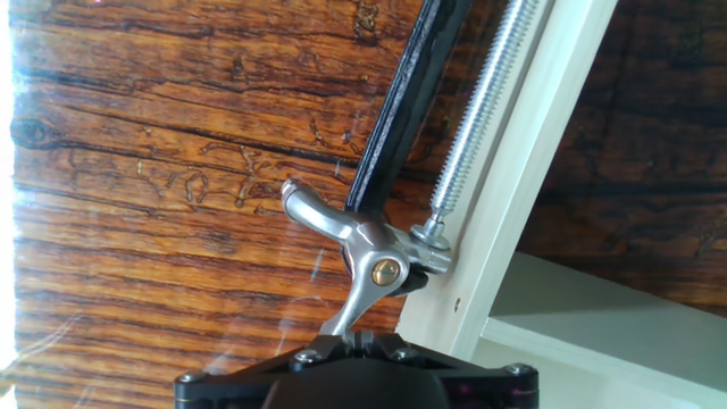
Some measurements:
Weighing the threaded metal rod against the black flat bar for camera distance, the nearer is the threaded metal rod.
